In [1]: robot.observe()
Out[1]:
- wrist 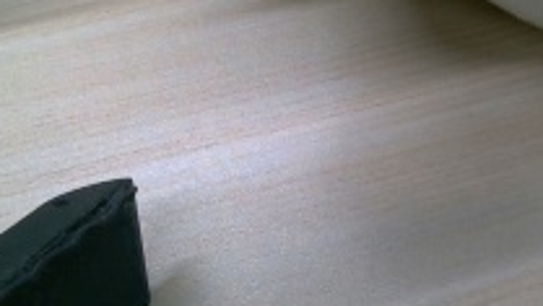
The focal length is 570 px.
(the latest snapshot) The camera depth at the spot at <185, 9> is 13 cm.
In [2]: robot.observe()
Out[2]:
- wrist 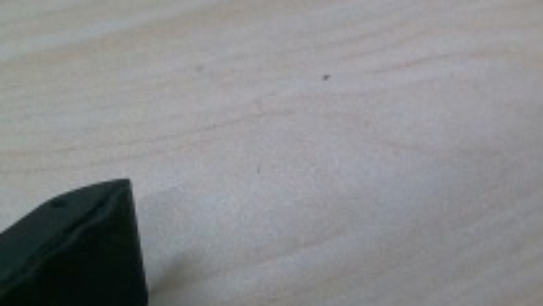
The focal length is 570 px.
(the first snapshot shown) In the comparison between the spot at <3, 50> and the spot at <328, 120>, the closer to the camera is the spot at <328, 120>.
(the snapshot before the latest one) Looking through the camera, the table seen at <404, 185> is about 10 cm away.
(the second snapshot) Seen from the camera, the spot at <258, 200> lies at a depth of 11 cm.
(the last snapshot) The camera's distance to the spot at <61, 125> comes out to 12 cm.
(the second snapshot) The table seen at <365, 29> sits 12 cm from the camera.
